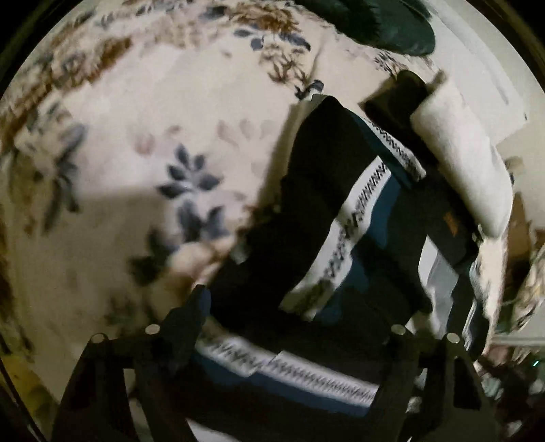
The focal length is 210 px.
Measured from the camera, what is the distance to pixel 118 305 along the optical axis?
0.115 m

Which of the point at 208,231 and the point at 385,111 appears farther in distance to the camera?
the point at 385,111

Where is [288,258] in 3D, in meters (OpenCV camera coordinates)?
(0.011, 0.021, 0.146)

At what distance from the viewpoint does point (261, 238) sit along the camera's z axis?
0.152 metres

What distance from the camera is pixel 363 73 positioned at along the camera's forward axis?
0.823 feet

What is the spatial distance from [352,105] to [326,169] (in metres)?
0.139

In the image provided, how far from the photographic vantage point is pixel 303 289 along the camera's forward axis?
14.1 centimetres

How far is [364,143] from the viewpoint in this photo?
175 mm

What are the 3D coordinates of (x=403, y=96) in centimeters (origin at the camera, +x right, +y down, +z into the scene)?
(19.6, -19.9, 21.6)

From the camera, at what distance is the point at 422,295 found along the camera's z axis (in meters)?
0.171

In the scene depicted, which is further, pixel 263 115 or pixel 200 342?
pixel 263 115

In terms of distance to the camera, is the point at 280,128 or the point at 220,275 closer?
the point at 220,275

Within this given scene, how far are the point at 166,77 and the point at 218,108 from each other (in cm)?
7.9

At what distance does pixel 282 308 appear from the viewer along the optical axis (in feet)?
0.455

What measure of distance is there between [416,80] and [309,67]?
225mm

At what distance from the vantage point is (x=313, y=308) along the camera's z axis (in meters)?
0.143

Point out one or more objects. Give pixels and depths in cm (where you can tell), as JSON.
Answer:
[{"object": "small dark garment", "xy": [316, 211]}, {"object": "floral blanket", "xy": [143, 112], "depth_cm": 14.1}]

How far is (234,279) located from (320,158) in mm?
118
